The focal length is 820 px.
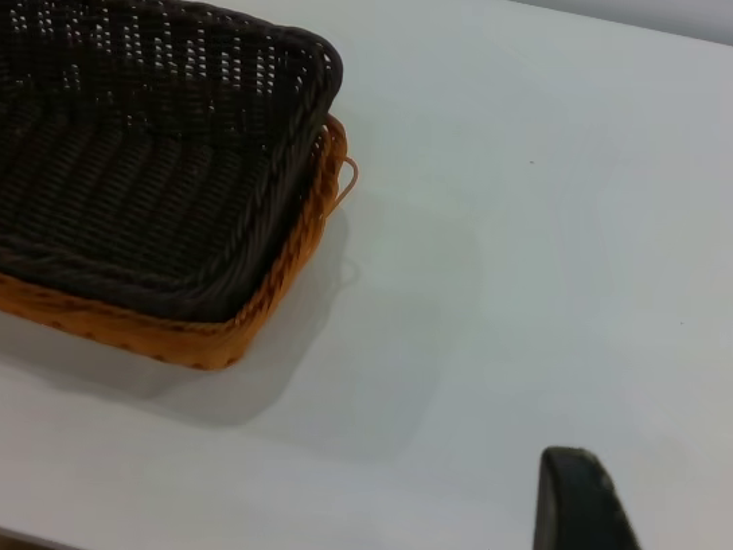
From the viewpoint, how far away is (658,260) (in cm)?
59.8

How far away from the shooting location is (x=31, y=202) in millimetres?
592

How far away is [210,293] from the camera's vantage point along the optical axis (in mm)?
438

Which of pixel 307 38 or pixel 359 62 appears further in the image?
pixel 359 62

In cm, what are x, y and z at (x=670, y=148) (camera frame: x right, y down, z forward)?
(24.5, -10.2, 66.5)

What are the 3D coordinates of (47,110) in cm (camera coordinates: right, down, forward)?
(-24.6, -12.7, 63.9)

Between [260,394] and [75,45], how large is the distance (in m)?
0.289

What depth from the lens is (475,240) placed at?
1.970 feet

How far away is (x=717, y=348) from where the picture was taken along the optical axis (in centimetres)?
55.7

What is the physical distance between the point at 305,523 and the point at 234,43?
0.313m

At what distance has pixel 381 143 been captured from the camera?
65.3 cm

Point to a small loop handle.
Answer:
(344,180)

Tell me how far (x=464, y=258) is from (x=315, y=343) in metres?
0.128

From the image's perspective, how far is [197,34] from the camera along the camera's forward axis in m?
0.555

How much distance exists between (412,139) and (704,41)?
30.6 centimetres

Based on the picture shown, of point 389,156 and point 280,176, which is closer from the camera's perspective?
point 280,176

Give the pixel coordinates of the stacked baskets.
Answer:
(105, 153)

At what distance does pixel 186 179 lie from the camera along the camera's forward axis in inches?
23.79
